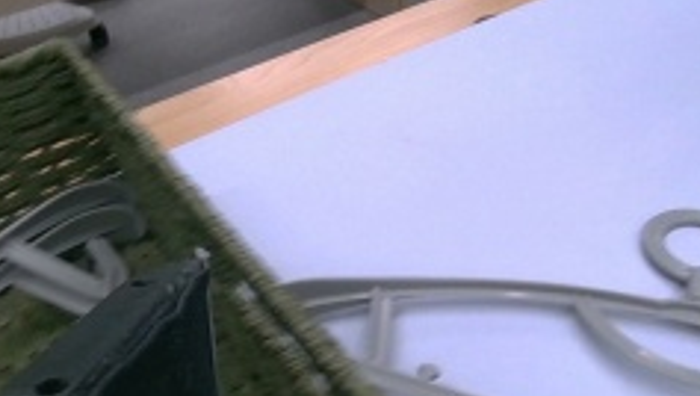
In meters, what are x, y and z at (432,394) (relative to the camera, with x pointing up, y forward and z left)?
(-0.086, 0.273, -0.036)

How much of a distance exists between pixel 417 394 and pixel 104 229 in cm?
19.4

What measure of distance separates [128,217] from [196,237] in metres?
0.131

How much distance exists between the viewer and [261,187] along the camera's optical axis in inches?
16.28

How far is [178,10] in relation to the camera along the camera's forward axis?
2.024m

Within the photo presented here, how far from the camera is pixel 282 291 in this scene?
0.188m

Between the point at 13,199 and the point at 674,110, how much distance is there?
1.386 feet

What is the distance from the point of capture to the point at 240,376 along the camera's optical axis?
0.301 meters

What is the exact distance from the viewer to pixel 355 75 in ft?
1.670

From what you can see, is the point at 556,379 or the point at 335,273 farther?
the point at 335,273

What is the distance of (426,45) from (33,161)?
31.6 cm

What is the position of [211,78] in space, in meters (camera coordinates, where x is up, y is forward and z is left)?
(0.302, 1.709, 0.351)

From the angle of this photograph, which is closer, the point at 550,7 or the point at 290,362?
the point at 290,362

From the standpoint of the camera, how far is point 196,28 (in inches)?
75.98

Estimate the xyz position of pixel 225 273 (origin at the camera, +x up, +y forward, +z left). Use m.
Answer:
(-0.029, 0.243, 0.046)

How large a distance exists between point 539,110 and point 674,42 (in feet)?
0.517

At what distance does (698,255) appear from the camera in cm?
34.2

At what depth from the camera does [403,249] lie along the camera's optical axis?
36.3 centimetres

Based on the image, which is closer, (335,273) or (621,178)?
(335,273)

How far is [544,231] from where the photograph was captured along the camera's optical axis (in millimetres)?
366

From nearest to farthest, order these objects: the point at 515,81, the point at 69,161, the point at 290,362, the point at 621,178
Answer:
the point at 290,362 → the point at 69,161 → the point at 621,178 → the point at 515,81

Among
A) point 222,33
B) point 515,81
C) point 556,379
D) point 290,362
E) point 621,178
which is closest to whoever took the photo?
point 290,362

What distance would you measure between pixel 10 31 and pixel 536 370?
182.8cm
